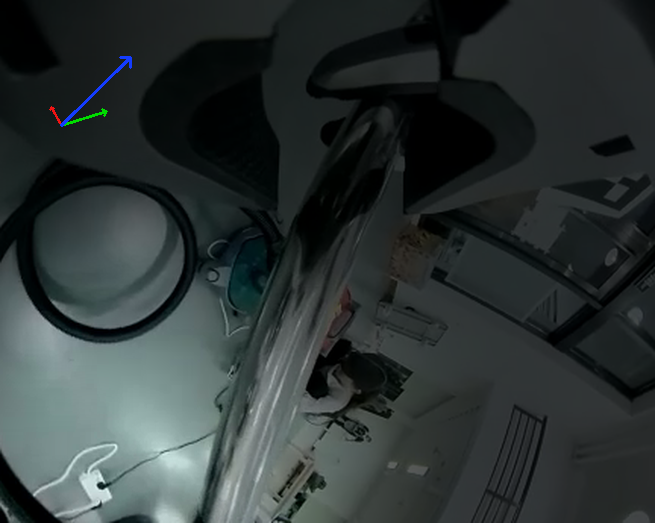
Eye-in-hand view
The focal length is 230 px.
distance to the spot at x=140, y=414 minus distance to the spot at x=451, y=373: -296.7 cm.
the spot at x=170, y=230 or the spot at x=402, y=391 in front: The spot at x=170, y=230.
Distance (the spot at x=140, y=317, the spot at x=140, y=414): 42.6 cm.
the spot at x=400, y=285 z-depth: 328.5 cm.
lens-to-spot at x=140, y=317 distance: 58.1 cm.
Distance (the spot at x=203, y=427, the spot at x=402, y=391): 615.6 cm.
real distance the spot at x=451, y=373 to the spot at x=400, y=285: 211.8 cm.
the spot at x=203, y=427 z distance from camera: 95.7 cm.
